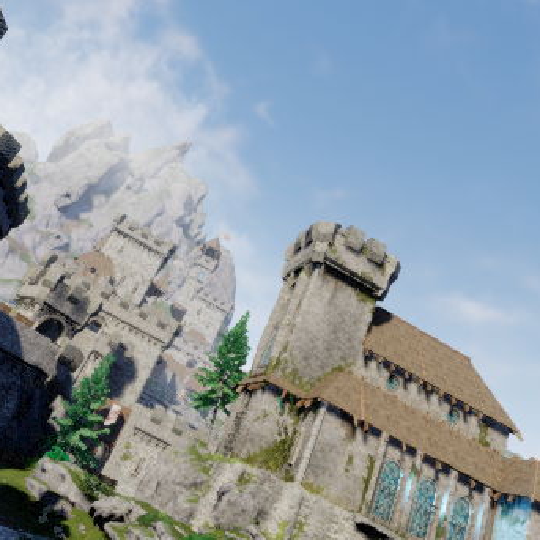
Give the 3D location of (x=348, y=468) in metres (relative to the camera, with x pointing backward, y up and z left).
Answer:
(-35.03, -13.25, -5.07)

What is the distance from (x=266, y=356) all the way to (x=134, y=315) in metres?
34.1

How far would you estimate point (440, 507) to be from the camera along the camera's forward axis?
121 ft

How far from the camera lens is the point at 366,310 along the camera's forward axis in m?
42.5

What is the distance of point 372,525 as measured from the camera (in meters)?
32.1

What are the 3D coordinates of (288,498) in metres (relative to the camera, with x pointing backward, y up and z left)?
(-32.10, -14.11, -0.99)

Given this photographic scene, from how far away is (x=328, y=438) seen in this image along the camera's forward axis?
1378 inches

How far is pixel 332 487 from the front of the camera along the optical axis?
3423 centimetres

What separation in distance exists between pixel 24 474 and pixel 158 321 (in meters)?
38.0

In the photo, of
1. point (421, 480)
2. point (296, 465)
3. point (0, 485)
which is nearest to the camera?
point (0, 485)

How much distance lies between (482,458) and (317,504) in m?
14.9

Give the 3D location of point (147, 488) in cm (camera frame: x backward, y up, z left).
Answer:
(-3933, -1706, 977)

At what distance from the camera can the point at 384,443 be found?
36070 millimetres

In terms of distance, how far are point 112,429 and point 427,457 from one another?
42.8 metres

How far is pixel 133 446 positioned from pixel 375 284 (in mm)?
36662

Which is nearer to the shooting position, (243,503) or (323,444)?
(243,503)

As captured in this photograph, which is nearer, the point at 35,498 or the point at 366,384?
the point at 35,498

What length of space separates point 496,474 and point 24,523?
32747mm

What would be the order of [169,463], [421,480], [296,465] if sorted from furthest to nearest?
[169,463] → [421,480] → [296,465]

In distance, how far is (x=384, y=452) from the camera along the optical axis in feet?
119

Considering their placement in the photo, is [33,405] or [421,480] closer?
[421,480]

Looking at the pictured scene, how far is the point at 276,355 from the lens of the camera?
39506mm

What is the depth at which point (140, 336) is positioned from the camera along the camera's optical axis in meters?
69.8
